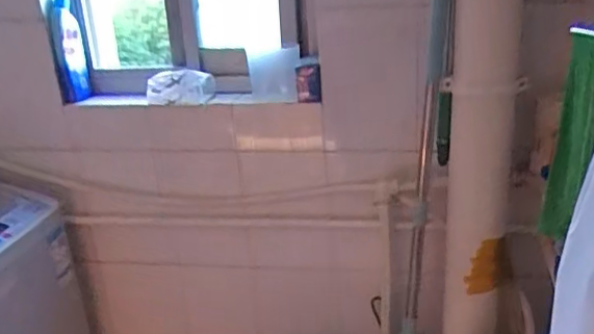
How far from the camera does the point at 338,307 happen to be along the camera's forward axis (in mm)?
1493

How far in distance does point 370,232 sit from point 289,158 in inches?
9.67

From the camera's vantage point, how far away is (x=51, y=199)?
149.6 centimetres

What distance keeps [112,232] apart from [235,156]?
38.0 centimetres

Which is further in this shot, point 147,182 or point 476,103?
point 147,182

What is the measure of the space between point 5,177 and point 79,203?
0.189 m

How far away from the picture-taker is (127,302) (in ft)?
5.247

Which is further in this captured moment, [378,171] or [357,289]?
[357,289]

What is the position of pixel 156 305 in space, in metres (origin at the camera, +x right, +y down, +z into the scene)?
(-0.358, 0.354, 1.583)

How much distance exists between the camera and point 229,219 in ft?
4.734

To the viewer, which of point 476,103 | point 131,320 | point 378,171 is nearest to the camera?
point 476,103

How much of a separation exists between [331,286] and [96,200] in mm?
605

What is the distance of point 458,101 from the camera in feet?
3.798

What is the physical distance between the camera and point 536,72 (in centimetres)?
106.7

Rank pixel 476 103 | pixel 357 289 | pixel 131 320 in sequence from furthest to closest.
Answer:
pixel 131 320 > pixel 357 289 > pixel 476 103

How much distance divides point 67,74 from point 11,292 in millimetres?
507

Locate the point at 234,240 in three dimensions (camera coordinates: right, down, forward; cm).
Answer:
(-14.7, 17.4, 145.6)

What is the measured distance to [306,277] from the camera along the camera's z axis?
1.473 meters

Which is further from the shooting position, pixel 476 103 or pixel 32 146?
pixel 32 146

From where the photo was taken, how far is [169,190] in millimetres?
1468

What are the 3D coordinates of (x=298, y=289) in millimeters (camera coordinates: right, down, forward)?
(3, 296, 1487)

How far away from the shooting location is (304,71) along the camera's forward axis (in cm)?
135.8

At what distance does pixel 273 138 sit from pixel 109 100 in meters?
0.397
